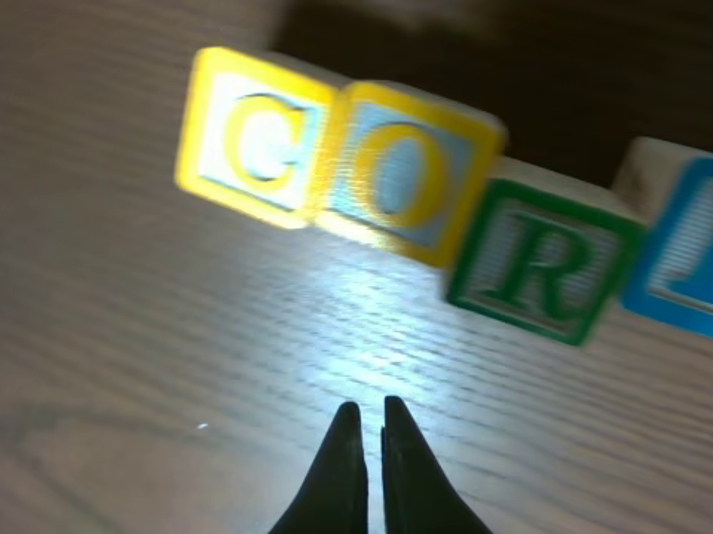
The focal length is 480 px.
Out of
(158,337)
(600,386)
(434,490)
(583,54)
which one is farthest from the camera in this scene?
(158,337)

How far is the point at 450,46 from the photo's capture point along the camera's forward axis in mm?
109

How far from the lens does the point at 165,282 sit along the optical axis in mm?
151

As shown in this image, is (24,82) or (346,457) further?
(24,82)

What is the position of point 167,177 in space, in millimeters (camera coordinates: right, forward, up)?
(-54, 138, 26)

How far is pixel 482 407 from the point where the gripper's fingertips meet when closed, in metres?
0.06

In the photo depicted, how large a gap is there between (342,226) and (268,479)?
0.11m

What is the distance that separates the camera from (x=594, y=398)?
0.426ft

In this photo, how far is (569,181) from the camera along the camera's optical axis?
10.6 cm

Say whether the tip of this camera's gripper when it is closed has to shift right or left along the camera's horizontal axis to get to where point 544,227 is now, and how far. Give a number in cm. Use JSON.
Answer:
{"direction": "right", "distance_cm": 3.5}

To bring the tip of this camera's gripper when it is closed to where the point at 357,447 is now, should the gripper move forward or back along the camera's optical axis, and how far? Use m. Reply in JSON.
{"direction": "back", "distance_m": 0.020}

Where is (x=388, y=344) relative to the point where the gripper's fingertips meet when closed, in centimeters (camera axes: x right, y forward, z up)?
(0.9, 4.5, 1.2)

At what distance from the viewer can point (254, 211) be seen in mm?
102

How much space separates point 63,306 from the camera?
165 mm

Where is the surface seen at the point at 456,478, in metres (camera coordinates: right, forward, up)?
(0.031, 0.150, -0.066)

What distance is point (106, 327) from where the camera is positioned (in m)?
0.16

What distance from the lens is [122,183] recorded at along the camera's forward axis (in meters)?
0.14

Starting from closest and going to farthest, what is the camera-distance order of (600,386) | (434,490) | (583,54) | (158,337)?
(434,490) < (583,54) < (600,386) < (158,337)

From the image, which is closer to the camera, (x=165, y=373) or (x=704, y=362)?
(x=704, y=362)

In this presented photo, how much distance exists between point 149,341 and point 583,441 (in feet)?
0.45

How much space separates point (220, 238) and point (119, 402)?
0.267 ft

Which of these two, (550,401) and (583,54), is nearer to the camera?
(583,54)

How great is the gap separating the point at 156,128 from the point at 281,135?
0.06 meters

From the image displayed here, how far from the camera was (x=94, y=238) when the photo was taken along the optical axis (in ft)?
0.50

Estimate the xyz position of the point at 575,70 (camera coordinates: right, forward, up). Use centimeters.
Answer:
(4.8, 10.5, 4.3)

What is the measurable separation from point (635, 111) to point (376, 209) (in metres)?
0.06
